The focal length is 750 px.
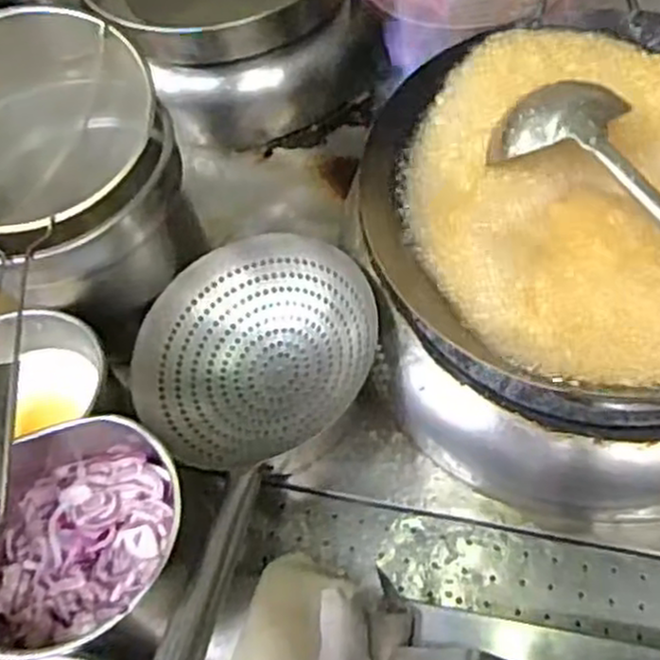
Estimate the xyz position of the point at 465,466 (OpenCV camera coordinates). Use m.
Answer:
(0.132, 0.131, 0.712)

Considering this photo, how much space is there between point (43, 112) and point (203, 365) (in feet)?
0.941

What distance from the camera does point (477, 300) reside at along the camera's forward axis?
60.8 centimetres

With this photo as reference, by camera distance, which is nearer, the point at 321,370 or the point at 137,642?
the point at 137,642

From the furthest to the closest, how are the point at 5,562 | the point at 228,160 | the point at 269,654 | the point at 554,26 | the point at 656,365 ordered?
the point at 228,160, the point at 554,26, the point at 5,562, the point at 269,654, the point at 656,365

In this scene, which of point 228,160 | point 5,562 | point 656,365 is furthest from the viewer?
point 228,160

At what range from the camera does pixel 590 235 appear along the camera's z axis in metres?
0.629

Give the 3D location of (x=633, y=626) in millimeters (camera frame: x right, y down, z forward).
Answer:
(251, 246, 596)

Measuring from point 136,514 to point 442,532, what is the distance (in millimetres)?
263

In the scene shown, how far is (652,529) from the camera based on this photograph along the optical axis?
66.6 centimetres

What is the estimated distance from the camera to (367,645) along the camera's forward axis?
551 millimetres

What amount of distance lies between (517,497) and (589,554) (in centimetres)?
9.0

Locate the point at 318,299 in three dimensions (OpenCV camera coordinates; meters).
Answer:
(-0.009, -0.032, 0.779)

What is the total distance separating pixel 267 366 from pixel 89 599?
26.3 centimetres

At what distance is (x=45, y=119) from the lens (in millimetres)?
775

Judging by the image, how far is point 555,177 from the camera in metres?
0.677

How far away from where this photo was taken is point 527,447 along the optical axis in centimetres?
69.7

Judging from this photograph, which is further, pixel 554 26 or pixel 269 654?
pixel 554 26

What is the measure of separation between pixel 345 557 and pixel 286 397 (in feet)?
0.555

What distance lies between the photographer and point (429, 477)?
718 millimetres

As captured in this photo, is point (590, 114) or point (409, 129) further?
point (409, 129)

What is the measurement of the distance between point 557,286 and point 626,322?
0.066 metres

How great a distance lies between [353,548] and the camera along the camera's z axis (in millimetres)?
693
